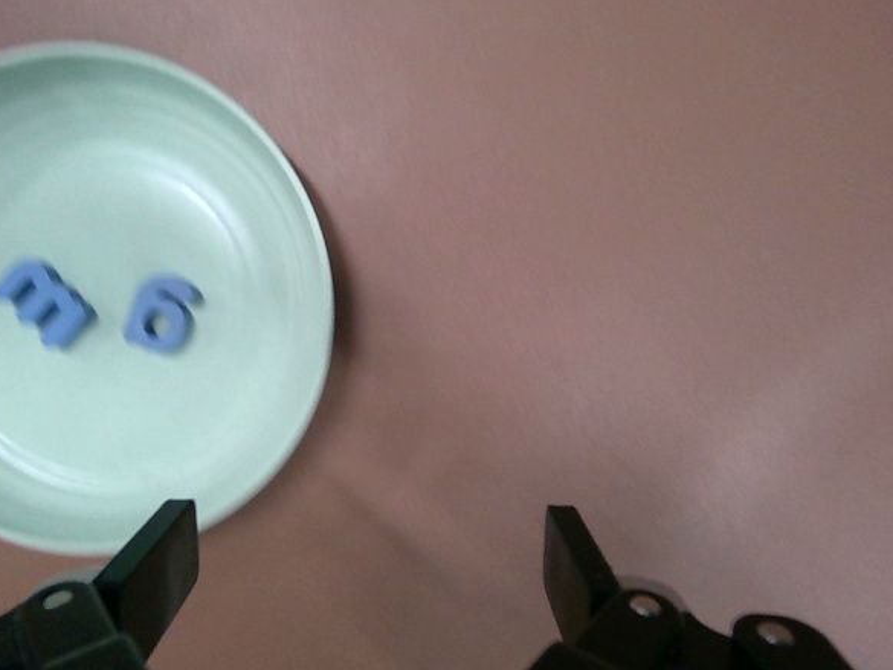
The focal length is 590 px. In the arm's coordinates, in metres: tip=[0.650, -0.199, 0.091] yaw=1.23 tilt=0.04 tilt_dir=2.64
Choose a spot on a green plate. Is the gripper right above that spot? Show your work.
Green plate: at (99, 183)
Where the gripper would land: (384, 442)
Gap right in the picture: about -0.119 m
Gap up in the picture: about 0.115 m
Picture right, in the arm's axes = (cos(yaw), sin(yaw)) = (cos(1.23), sin(1.23)) = (0.334, 0.942)
Picture up, in the arm's axes = (-sin(yaw), cos(yaw)) = (-0.942, 0.334)
Move = gap right * picture right + gap up * picture up = -0.119 * (0.334, 0.942) + 0.115 * (-0.942, 0.334) = (-0.148, -0.074) m
Goal = tip + move = (0.650, -0.199) + (-0.148, -0.074) = (0.502, -0.273) m
Distance to move = sqrt((-0.148)^2 + (-0.074)^2) = 0.165 m
Lined up (within 0.02 m)? 0.165 >= 0.02, so no
